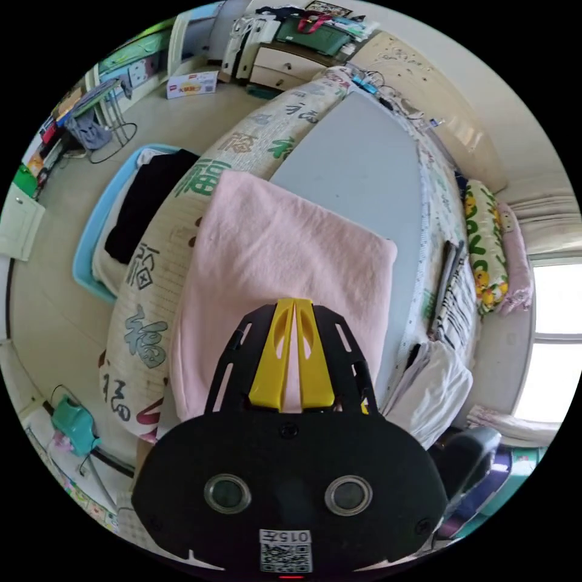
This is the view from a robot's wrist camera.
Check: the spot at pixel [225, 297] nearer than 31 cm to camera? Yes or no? yes
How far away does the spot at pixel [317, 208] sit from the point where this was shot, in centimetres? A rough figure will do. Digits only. 22
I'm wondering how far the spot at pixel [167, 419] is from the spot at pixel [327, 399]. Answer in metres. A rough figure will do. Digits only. 0.32
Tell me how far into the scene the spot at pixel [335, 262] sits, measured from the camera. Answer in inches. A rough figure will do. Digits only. 9
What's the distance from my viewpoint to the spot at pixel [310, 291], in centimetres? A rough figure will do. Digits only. 21
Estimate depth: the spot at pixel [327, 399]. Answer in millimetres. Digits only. 61
